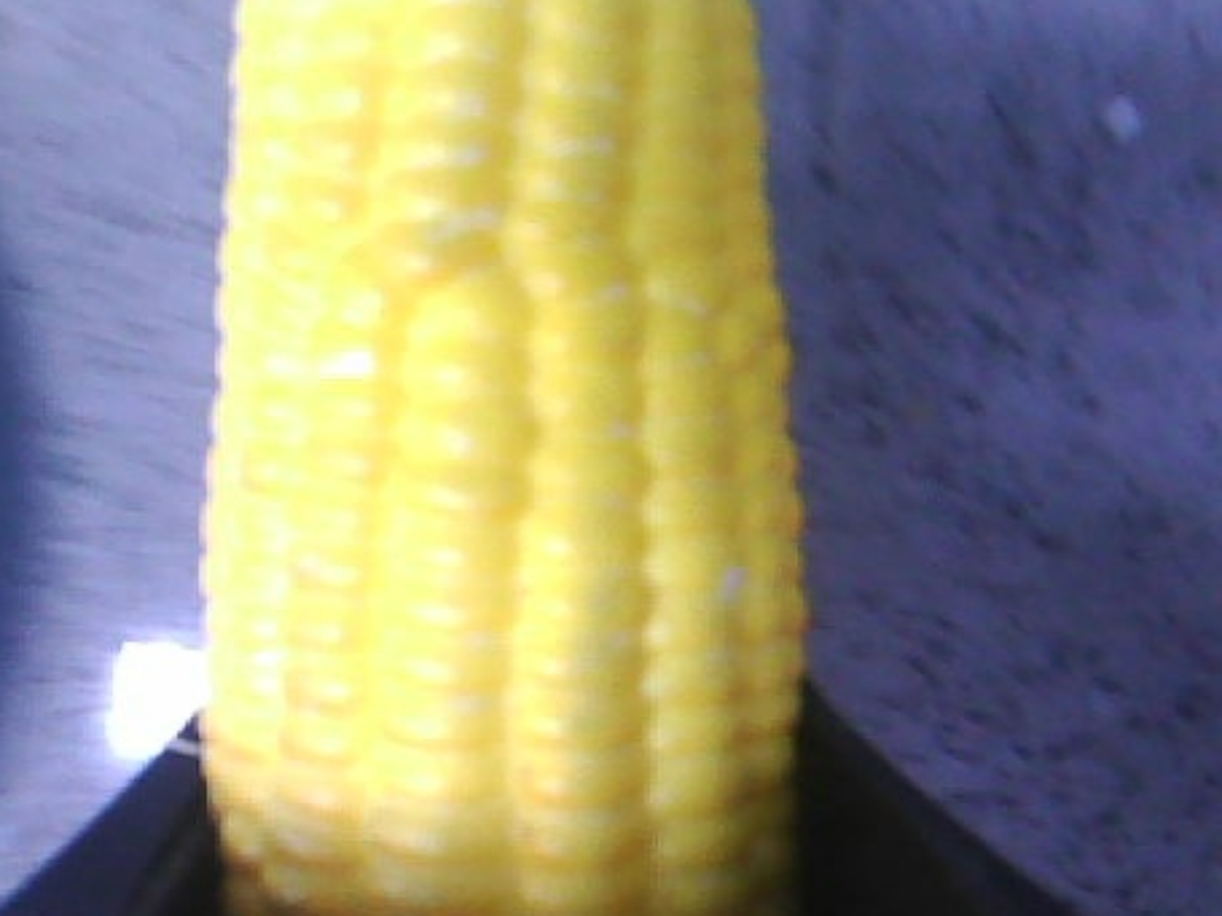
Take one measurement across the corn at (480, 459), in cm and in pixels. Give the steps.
Physical size ≈ 4.2 cm
Edges: (210, 459), (793, 459)
Apparent size = 793 − 210 = 583 px
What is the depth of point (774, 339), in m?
0.10
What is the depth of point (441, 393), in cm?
8.3
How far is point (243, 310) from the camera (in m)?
0.10
